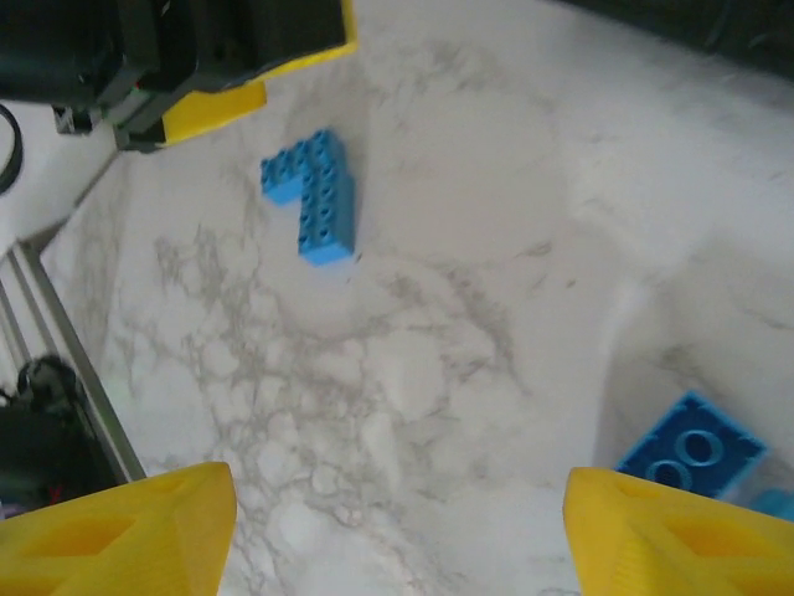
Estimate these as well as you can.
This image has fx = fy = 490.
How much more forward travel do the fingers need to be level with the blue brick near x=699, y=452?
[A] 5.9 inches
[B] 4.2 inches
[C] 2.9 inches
[C] 2.9 inches
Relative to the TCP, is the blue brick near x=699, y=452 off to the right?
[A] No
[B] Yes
[B] Yes
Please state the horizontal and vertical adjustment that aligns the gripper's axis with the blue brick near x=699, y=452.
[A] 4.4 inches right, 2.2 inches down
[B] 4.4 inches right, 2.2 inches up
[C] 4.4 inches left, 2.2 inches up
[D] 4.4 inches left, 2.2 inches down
[A] 4.4 inches right, 2.2 inches down
